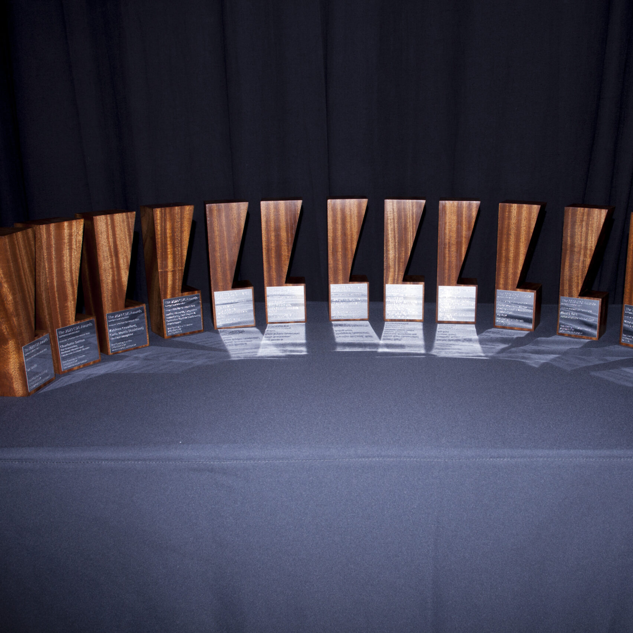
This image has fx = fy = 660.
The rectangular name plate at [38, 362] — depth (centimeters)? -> 89.5 cm
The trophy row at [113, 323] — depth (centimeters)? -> 101.0 cm
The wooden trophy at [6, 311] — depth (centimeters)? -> 84.6 cm
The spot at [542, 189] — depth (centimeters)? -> 128.3 cm
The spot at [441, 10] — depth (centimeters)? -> 119.8 cm
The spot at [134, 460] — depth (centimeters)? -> 75.5 cm
